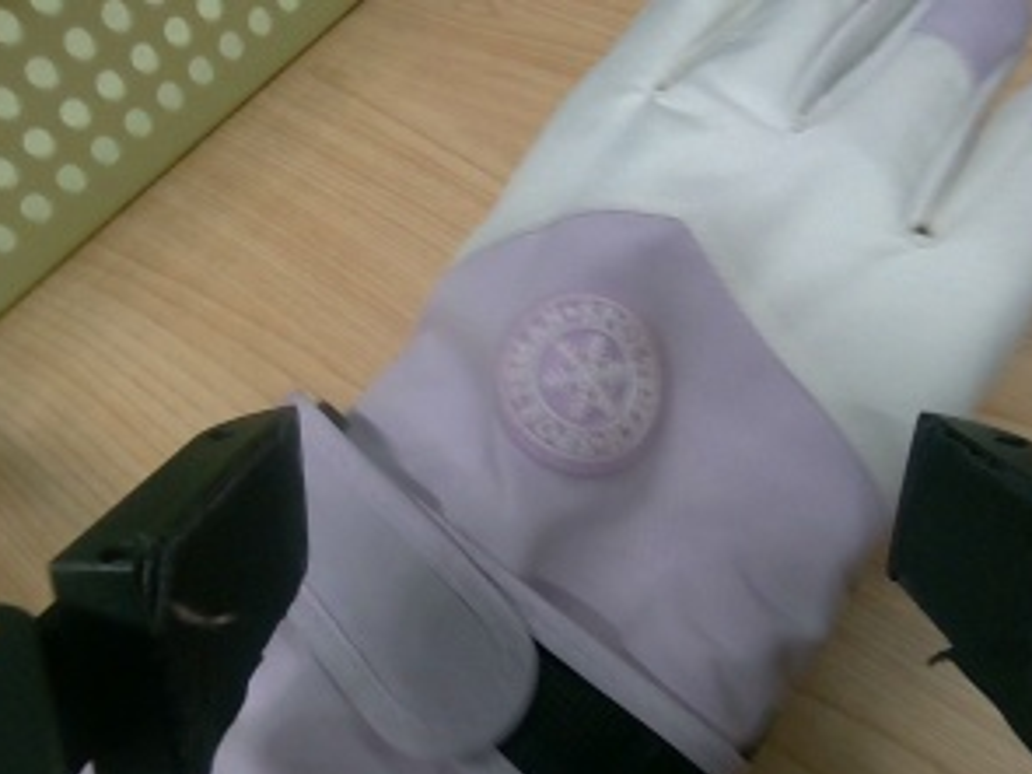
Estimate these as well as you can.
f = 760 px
### the round snowflake badge, width
Use m.
0.027 m

### i need the depth for the round snowflake badge
Use m.
0.122 m

### camera to the glove distance pls
Use m.
0.129 m

